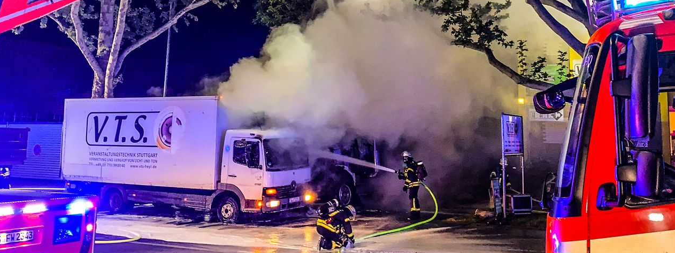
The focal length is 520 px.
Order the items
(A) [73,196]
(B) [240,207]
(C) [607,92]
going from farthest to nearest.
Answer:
(B) [240,207] > (A) [73,196] > (C) [607,92]

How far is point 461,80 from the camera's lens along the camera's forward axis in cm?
1418

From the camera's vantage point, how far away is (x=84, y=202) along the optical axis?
5523 millimetres

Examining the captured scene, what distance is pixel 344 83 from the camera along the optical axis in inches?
490

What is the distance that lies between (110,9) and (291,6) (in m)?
5.36

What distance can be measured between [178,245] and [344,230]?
9.41ft

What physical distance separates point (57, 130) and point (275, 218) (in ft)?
42.7

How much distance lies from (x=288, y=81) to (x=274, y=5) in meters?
5.78

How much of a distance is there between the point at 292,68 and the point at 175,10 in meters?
6.46

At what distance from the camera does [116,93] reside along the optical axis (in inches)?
1099

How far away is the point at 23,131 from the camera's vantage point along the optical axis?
603cm

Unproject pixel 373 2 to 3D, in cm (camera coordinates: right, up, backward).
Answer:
(94, 328, -1361)

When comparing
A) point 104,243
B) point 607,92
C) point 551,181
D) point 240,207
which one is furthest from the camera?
point 240,207

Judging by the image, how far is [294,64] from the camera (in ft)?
40.5

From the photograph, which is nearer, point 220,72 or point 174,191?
point 174,191

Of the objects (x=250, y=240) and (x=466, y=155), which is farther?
(x=466, y=155)

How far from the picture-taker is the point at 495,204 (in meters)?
10.3

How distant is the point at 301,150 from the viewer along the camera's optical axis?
11.6m

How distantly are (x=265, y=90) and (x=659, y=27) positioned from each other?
9.49 meters

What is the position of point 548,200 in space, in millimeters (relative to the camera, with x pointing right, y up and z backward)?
(1300, -458, -3138)

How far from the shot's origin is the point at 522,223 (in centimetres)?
1020

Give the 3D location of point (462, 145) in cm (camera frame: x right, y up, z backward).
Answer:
(384, -57, -1574)

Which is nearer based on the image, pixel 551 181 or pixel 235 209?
pixel 551 181
